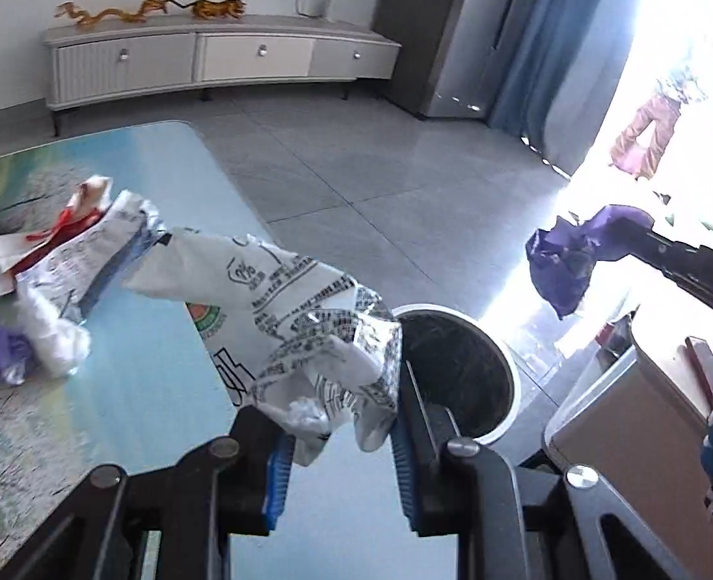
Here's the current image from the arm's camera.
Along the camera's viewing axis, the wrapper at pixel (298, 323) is 4.2 inches out.
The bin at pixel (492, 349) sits 23.2 inches from the camera.
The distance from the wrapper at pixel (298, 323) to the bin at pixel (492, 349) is 21.2 inches.
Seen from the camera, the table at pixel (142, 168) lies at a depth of 14.3 inches.
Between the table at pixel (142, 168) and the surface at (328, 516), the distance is 14.5 inches.
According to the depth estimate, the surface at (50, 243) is 9.1 inches from the camera.
